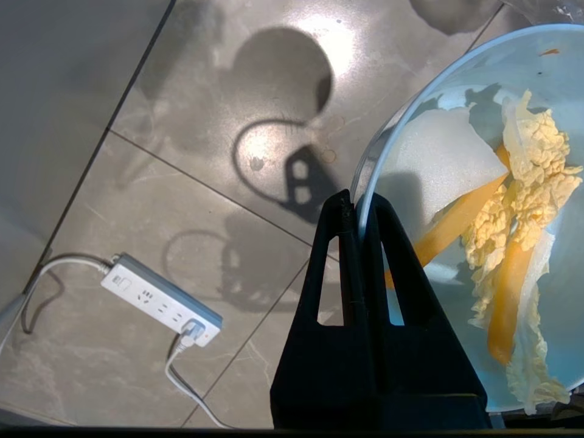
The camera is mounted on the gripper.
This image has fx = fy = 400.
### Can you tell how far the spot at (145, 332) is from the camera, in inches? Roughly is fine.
30

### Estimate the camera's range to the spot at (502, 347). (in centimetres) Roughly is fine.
14

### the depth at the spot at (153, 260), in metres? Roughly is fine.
0.70

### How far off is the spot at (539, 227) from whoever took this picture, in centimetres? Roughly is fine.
14

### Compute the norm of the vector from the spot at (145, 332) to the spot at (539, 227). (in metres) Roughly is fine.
0.75

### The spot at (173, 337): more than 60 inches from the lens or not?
no

